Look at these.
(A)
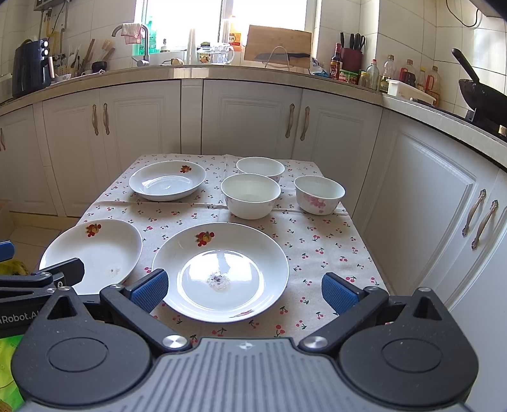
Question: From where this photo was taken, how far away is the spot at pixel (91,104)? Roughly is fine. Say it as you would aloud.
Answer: Seventy-eight centimetres

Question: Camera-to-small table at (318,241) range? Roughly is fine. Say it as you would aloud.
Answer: Forty-one centimetres

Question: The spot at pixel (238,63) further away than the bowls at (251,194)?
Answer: Yes

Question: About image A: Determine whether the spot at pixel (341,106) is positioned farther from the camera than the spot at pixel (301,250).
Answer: Yes

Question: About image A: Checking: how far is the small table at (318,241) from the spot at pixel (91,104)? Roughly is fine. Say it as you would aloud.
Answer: One hundred two centimetres

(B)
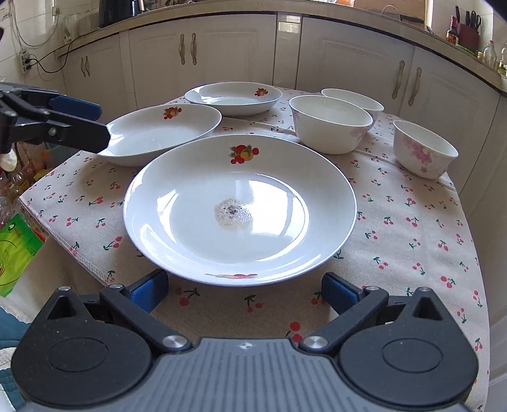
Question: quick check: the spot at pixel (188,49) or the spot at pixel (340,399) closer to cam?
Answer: The spot at pixel (340,399)

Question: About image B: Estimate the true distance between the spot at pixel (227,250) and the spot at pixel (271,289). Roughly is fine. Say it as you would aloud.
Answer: Four centimetres

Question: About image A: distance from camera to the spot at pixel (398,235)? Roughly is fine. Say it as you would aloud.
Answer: Seventy-seven centimetres

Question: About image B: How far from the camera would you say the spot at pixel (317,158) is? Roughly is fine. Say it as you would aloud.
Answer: Twenty-two centimetres

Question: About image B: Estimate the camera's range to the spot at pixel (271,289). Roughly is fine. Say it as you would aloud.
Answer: Fifteen centimetres

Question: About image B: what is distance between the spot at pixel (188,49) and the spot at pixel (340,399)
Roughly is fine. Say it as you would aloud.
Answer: One hundred seven centimetres

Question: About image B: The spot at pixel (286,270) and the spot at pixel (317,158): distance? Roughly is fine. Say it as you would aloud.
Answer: Thirteen centimetres

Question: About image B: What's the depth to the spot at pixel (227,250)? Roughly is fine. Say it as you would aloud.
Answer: Seventeen centimetres

